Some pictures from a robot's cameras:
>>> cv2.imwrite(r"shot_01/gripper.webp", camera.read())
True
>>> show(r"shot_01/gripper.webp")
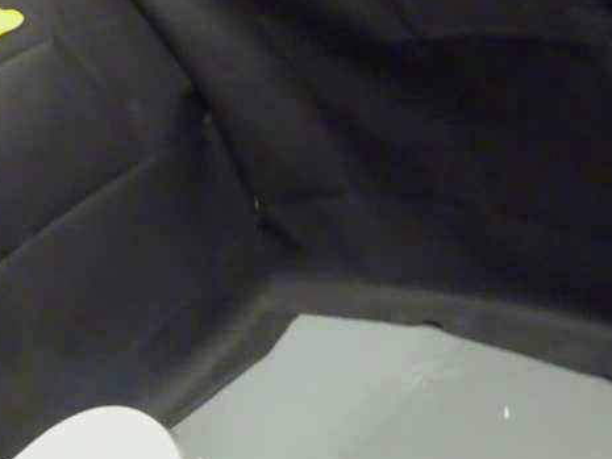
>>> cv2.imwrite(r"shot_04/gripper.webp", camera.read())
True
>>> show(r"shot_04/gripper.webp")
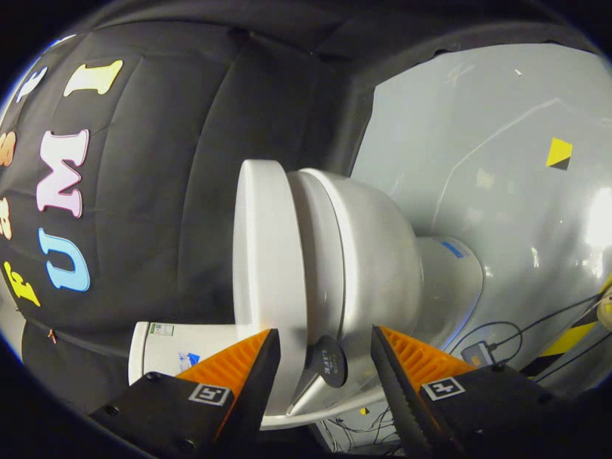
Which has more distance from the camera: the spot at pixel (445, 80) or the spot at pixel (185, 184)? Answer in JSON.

{"estimate": "spot at pixel (185, 184)"}

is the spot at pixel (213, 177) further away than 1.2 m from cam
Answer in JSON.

{"estimate": false}

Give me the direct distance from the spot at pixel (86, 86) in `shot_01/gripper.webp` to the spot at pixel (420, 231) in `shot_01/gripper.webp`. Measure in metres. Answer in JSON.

{"estimate_m": 0.714}

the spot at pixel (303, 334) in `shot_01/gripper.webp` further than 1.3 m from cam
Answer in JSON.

{"estimate": false}

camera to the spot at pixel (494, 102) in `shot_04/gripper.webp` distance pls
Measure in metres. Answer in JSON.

{"estimate_m": 0.258}

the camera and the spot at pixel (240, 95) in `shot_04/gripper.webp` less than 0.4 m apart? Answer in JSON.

{"estimate": false}

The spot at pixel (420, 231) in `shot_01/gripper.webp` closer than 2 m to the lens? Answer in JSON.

{"estimate": true}

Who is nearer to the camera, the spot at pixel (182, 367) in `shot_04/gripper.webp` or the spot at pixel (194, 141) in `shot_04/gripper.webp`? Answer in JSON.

{"estimate": "spot at pixel (182, 367) in `shot_04/gripper.webp`"}

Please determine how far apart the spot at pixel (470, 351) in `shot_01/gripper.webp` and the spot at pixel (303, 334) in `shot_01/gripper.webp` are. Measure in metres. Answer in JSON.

{"estimate_m": 0.375}

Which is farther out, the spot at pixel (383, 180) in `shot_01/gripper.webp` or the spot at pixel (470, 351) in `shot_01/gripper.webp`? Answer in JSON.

{"estimate": "spot at pixel (383, 180) in `shot_01/gripper.webp`"}

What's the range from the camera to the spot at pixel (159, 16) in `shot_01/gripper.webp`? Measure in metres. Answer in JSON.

{"estimate_m": 0.818}

